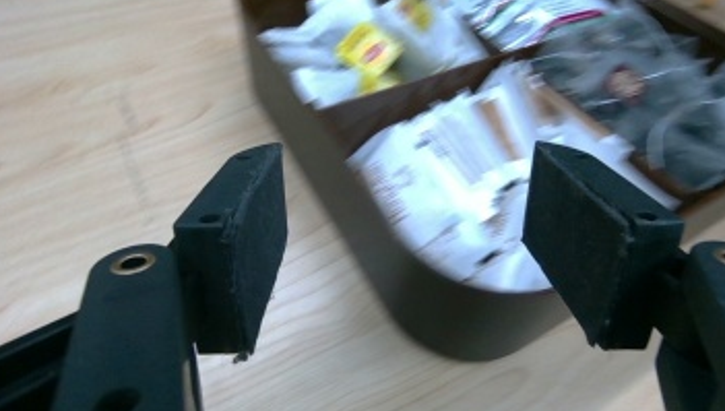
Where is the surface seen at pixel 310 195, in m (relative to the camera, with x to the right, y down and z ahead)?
(-0.028, -0.006, 0.245)

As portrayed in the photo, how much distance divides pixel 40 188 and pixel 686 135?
1.084ft

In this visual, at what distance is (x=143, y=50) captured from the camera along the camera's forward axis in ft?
1.06

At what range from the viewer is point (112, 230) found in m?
0.23

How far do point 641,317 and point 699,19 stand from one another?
0.919 feet

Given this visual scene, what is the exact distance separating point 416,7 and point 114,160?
8.04 inches

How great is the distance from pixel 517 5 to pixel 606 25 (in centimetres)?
5.7

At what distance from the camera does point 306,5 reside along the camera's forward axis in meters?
0.29

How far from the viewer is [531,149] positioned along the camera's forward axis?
0.673 feet

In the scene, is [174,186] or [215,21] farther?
[215,21]

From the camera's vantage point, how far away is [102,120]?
277 millimetres

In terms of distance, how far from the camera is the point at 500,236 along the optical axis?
188 millimetres

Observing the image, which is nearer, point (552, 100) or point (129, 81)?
point (552, 100)

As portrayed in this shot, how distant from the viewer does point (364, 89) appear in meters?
0.24

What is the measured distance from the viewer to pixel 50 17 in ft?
1.14

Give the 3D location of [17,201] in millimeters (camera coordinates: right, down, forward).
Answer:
(-178, -2, 236)

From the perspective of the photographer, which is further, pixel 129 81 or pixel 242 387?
pixel 129 81
